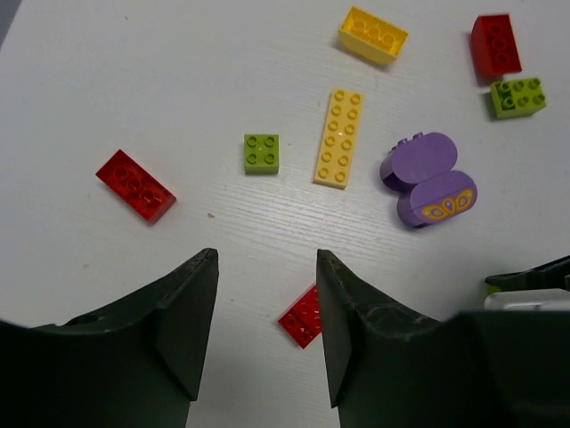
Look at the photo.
<question>Project the centers of the long yellow brick at (338, 137) and the red two-by-four onto the image's horizontal axis. Which end of the resulting interval, left or right, comes from the long yellow brick at (338, 137)?</question>
<answer>right</answer>
<question>If a tool must reach the red two-by-four from the side not facing the red brick at (302, 319), is that left or right, from the camera's view?</question>
<answer>left</answer>
<question>Relative to the long yellow brick at (338, 137), which way, right or left in the camera view, is the gripper's sideways misalignment?</question>
<answer>left</answer>
